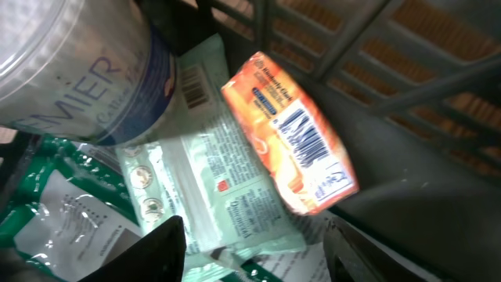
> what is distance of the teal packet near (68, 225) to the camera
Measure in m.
Approximately 0.159 m.
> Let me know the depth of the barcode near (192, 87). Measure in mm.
Looks like 146 mm.
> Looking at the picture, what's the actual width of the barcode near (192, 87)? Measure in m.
Looks like 0.013 m.
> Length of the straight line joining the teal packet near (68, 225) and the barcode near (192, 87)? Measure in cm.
About 11.9 cm apart.
